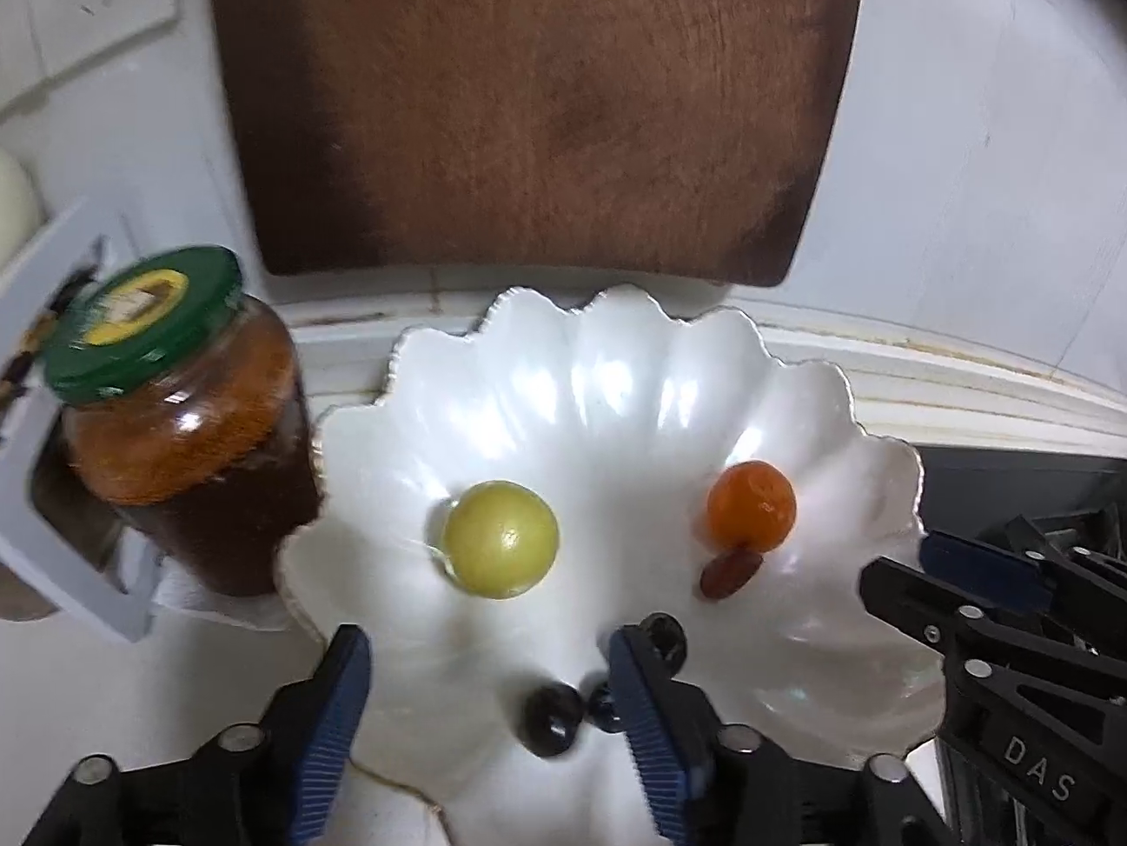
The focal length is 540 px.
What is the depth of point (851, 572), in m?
0.216
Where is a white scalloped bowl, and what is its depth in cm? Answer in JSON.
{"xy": [613, 409], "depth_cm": 28.3}
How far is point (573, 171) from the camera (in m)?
0.195
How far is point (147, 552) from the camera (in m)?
0.231
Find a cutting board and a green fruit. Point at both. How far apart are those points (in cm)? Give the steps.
Cutting board: pixel (512, 87), depth ≈ 16.4 cm
Green fruit: pixel (502, 530), depth ≈ 19.8 cm
Offset in the image plane ≈ 17.3 cm
Depth offset = 19.8 - 16.4 = 3.4 cm
Straight-line distance = √(offset in the image plane² + depth offset²) = √(17.3² + 3.4²) = 17.6 cm
